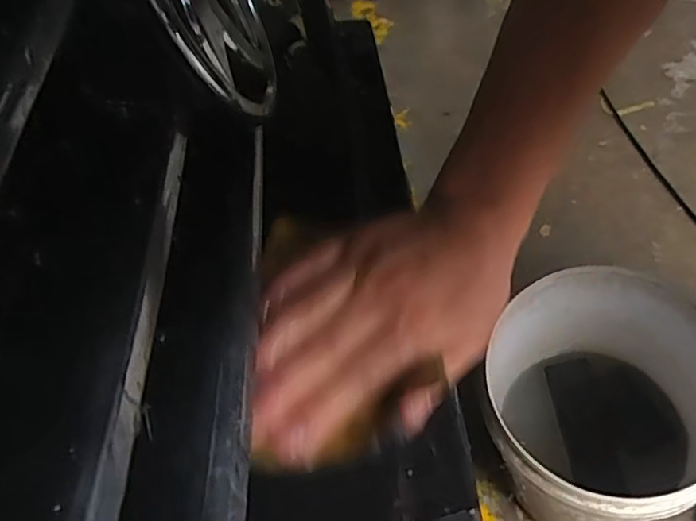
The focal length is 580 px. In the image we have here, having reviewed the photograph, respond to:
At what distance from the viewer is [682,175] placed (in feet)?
4.252

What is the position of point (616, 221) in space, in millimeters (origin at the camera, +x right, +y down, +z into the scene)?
(606, -87, 1261)

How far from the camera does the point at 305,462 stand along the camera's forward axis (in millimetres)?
266

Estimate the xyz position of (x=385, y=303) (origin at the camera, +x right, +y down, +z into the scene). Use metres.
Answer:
(0.019, 0.022, 0.291)

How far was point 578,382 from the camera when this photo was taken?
0.934m

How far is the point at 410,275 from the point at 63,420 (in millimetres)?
170

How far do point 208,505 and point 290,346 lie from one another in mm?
83

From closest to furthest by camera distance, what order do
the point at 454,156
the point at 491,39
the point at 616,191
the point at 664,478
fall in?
the point at 454,156 < the point at 664,478 < the point at 616,191 < the point at 491,39

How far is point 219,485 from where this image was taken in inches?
8.79

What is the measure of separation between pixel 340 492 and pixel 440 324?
0.092m

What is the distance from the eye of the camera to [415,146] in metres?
1.423

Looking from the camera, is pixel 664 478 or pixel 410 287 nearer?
pixel 410 287

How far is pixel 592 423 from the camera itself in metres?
0.907

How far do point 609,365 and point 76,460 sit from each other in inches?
36.08

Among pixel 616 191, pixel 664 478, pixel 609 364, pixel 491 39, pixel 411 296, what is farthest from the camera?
pixel 491 39

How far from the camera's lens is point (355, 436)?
274 mm

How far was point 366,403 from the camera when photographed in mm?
277

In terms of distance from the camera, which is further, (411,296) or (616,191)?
(616,191)

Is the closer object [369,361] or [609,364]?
[369,361]

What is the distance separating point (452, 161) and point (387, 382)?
139 millimetres

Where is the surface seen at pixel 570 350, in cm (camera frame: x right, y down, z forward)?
(37.4, 15.2, 94.6)

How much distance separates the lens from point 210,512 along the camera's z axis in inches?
8.66

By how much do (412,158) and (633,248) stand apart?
0.556m
